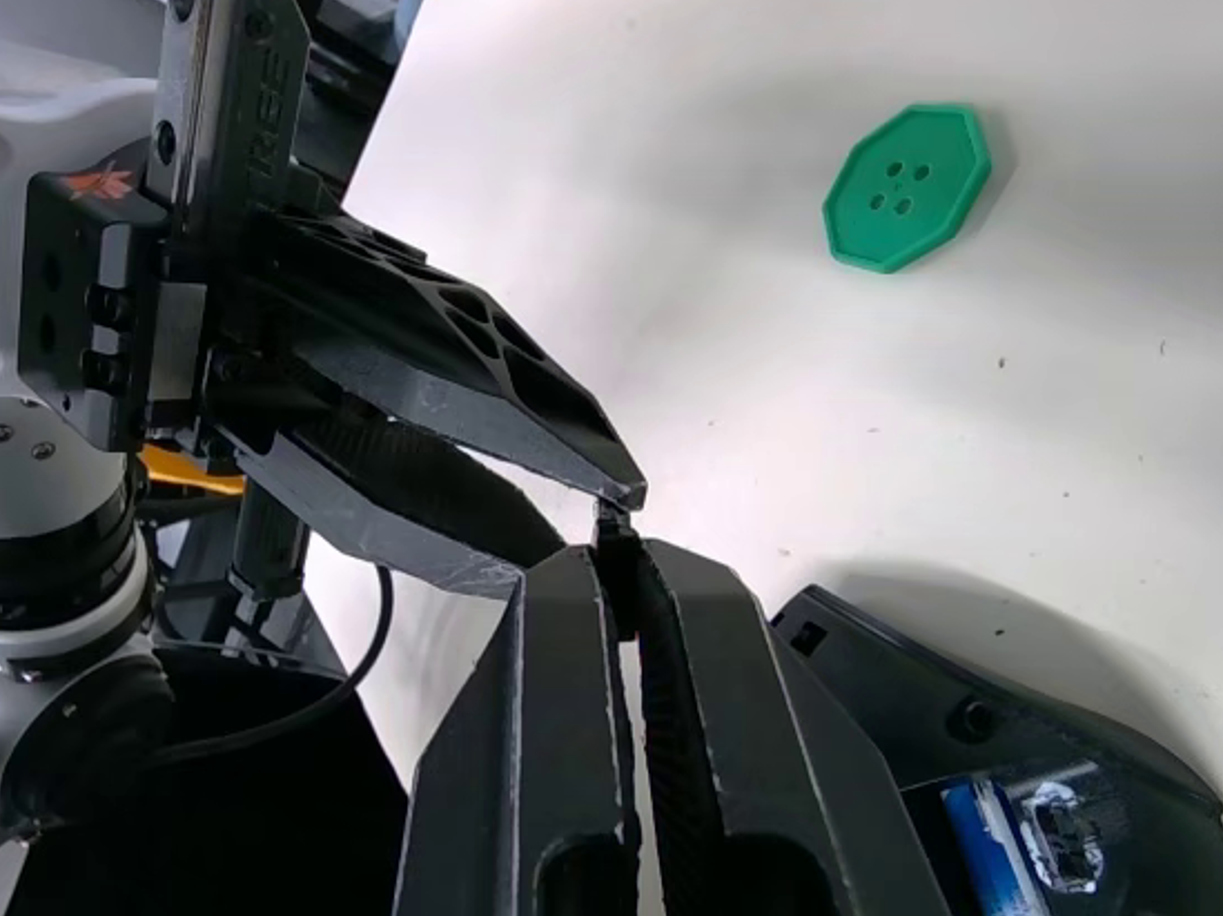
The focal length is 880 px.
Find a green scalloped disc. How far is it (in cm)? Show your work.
Location: (901, 188)
Opposite edges: (862, 266), (954, 106)
Size in the image = sqrt((954 - 862)**2 + (266 - 106)**2) = 185 px
Physical size ~ 4.6 cm
Depth = focal length * physical size / size in the image = 880 * 4.6 / 185 = 21.9 cm
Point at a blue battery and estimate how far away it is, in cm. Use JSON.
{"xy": [1010, 892], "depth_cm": 15.5}
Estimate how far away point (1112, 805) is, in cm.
14.9
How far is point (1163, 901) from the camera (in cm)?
14.5
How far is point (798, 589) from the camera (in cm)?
23.0
